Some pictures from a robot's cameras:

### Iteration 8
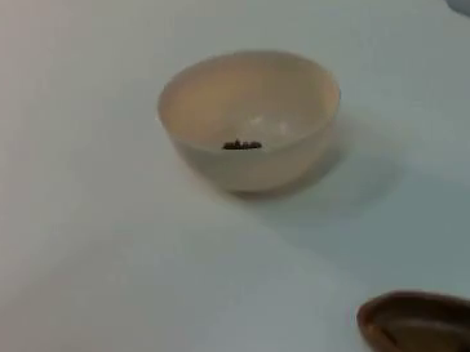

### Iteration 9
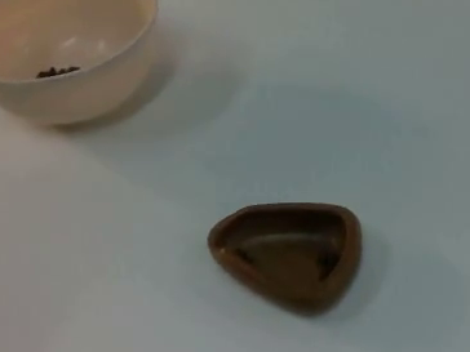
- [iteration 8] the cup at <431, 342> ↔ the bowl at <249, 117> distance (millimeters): 279
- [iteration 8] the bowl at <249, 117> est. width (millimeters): 136
